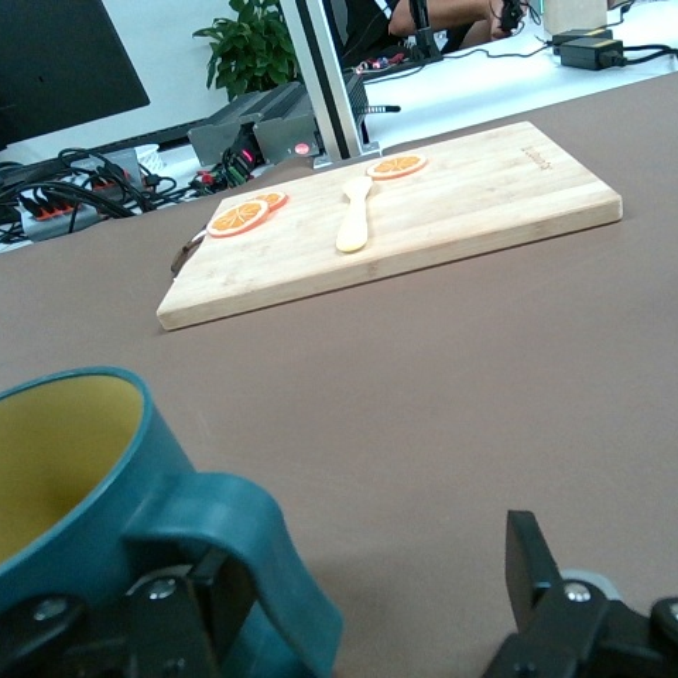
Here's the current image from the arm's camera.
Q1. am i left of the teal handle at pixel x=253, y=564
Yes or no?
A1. no

